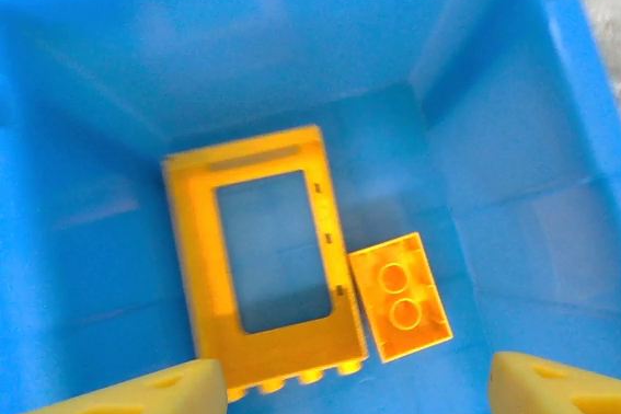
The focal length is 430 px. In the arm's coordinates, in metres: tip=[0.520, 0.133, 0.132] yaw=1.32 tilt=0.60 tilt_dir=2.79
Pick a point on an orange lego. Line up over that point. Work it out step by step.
Orange lego: at (392, 274)
Going straight down, the gripper lands at: (342, 330)
Offset right in the picture ~ 0.022 m
Offset up in the picture ~ 0.022 m
Picture right, in the arm's axes = (cos(yaw), sin(yaw)) = (cos(1.32), sin(1.32)) = (0.248, 0.969)
Picture up, in the arm's axes = (-sin(yaw), cos(yaw)) = (-0.969, 0.248)
Move = offset right * picture right + offset up * picture up = 0.022 * (0.248, 0.969) + 0.022 * (-0.969, 0.248) = (-0.016, 0.027) m
Target = tip + move = (0.520, 0.133) + (-0.016, 0.027) = (0.504, 0.160) m
Length of the move = sqrt((-0.016)**2 + 0.027**2) = 0.031 m
Lined up before the move (within 0.02 m)? 0.031 >= 0.02, so no
